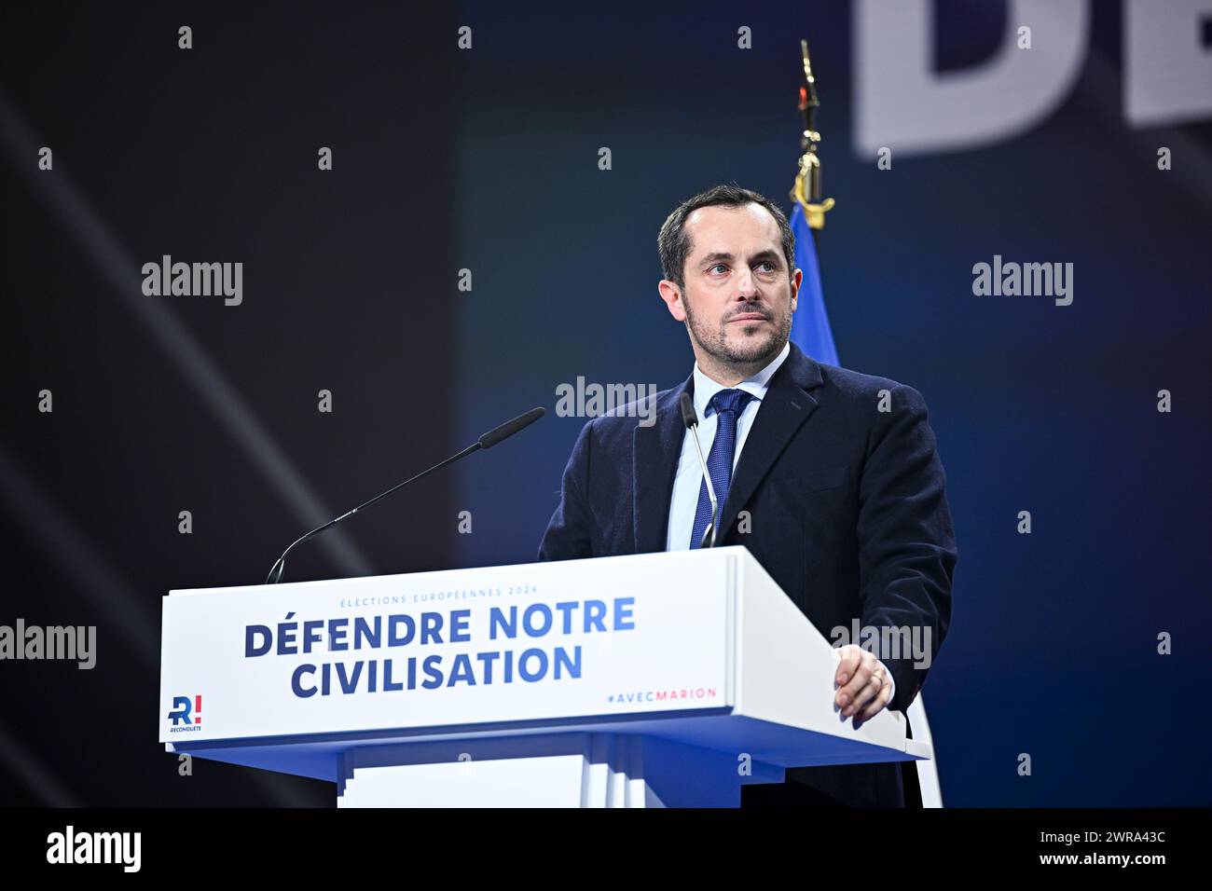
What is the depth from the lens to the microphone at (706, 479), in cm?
523.0
